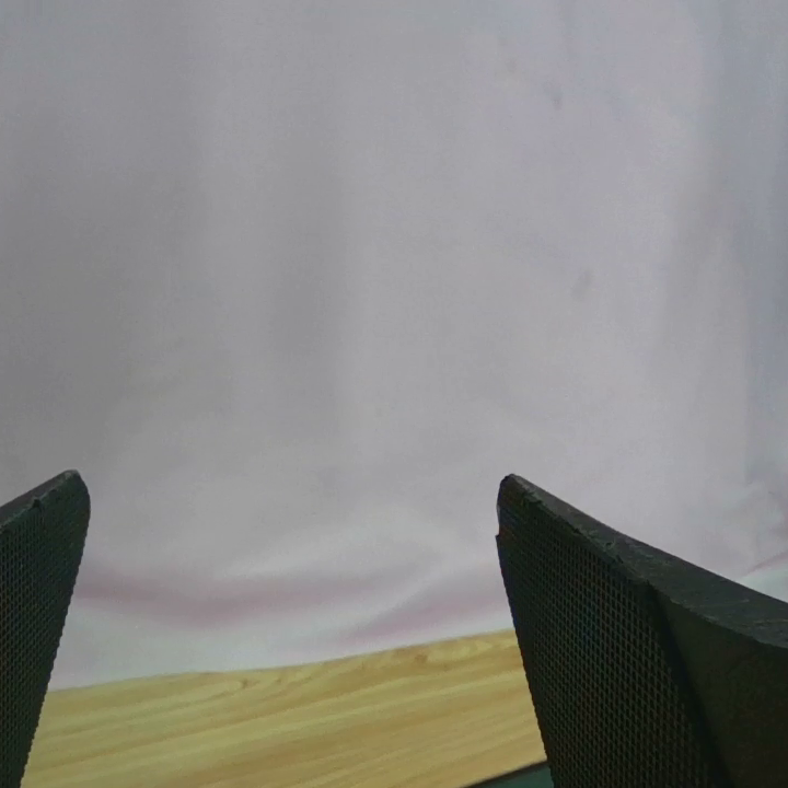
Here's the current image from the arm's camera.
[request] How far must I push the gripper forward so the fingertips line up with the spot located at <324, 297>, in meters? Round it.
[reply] about 0.13 m
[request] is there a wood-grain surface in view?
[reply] Yes, there's a wood-grain surface along the bottom.
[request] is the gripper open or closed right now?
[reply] It's open.
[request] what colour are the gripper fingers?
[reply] The gripper fingers are black.
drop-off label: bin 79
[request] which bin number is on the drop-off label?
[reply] bin 79
